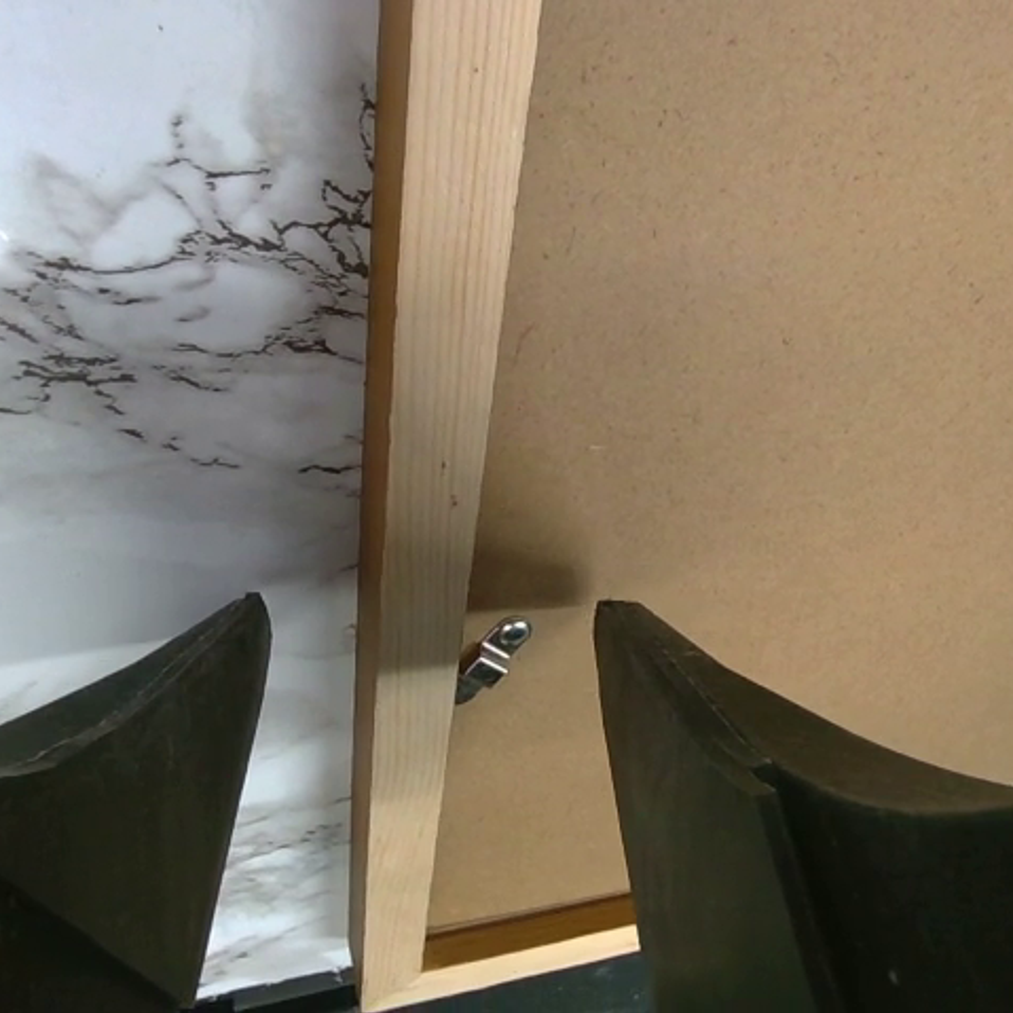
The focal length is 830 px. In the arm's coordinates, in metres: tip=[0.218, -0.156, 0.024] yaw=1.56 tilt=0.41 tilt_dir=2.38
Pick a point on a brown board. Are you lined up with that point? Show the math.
Brown board: pixel (817, 413)
Where the gripper would land: (437, 622)
Offset right in the picture ≈ 0.079 m
Offset up in the picture ≈ 0.026 m
Picture right, in the arm's axes = (cos(yaw), sin(yaw)) = (cos(1.56), sin(1.56)) = (0.011, 1.000)
Picture up, in the arm's axes = (-sin(yaw), cos(yaw)) = (-1.000, 0.011)
Move = offset right × picture right + offset up × picture up = 0.079 × (0.011, 1.000) + 0.026 × (-1.000, 0.011) = (-0.025, 0.079) m
Goal = tip + move = (0.218, -0.156) + (-0.025, 0.079) = (0.193, -0.077) m
Distance to move = √((-0.025)² + 0.079²) = 0.083 m
Lined up (within 0.02 m)? 0.083 ≥ 0.02, so no
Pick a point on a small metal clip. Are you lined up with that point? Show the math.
Small metal clip: pixel (483, 665)
Where the gripper would land: (437, 622)
Offset right in the picture ≈ 0.010 m
Offset up in the picture ≈ -0.019 m
Picture right, in the arm's axes = (cos(yaw), sin(yaw)) = (cos(1.56), sin(1.56)) = (0.011, 1.000)
Picture up, in the arm's axes = (-sin(yaw), cos(yaw)) = (-1.000, 0.011)
Move = offset right × picture right + offset up × picture up = 0.010 × (0.011, 1.000) + (-0.019) × (-1.000, 0.011) = (0.019, 0.010) m
Goal = tip + move = (0.218, -0.156) + (0.019, 0.010) = (0.237, -0.146) m
Distance to move = √(0.019² + 0.010²) = 0.021 m
Lined up (within 0.02 m)? 0.021 ≥ 0.02, so no
